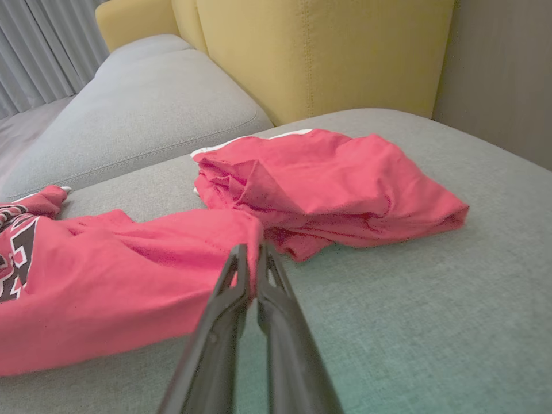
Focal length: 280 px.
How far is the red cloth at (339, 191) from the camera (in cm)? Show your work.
Actual size ≈ 15.6 cm
Edge pixels: (208, 206), (434, 181)
Apparent size = sqrt((434 - 208)^2 + (206 - 181)^2) = 227 px
Distance from the camera = focal length * actual size / apparent size = 280 * 15.6 / 227 = 19.2 cm
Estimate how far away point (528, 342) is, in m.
0.14
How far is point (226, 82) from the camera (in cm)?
71.5
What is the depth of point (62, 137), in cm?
59.3
